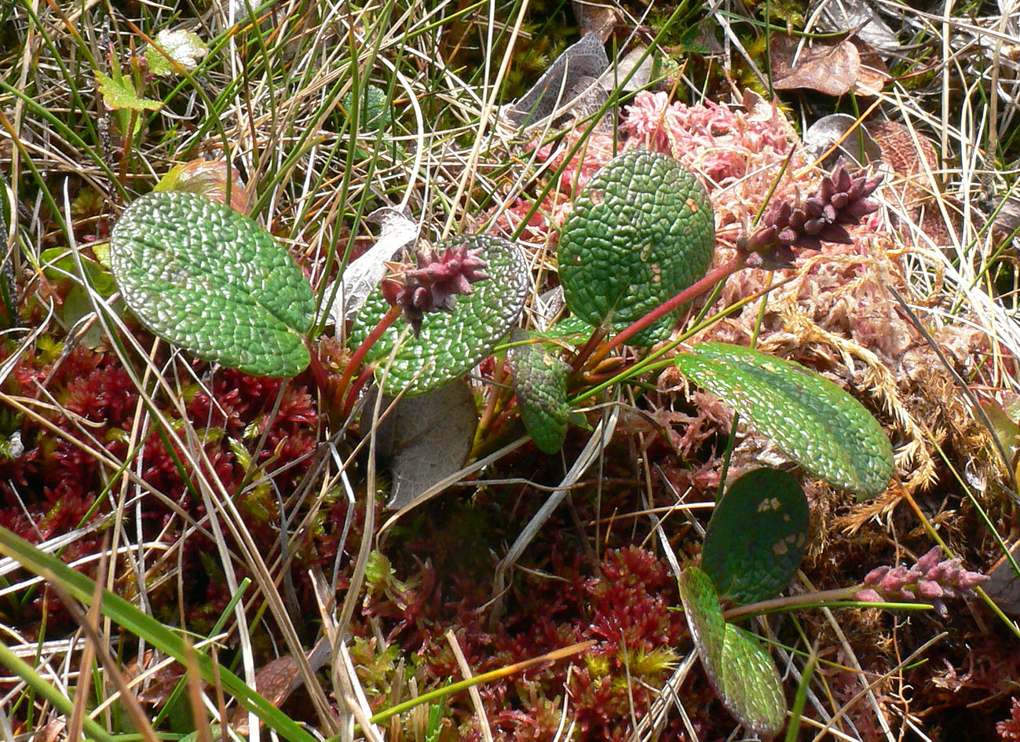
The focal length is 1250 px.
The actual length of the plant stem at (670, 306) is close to 26 mm.
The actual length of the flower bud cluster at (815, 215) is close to 19 mm.
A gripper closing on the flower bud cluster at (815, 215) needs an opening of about 6 mm.
